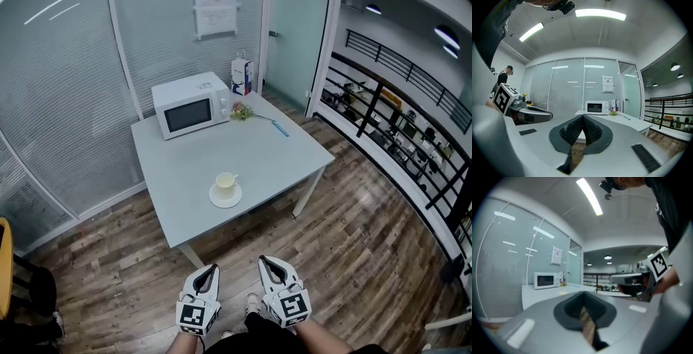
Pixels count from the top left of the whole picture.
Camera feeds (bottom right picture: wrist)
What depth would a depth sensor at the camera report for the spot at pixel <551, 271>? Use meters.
1.20m

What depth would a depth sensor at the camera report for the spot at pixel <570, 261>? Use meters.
1.95m

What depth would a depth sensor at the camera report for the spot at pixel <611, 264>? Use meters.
5.81m

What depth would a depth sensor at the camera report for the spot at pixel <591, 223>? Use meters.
2.39m

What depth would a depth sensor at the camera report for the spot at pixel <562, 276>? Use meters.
1.24m

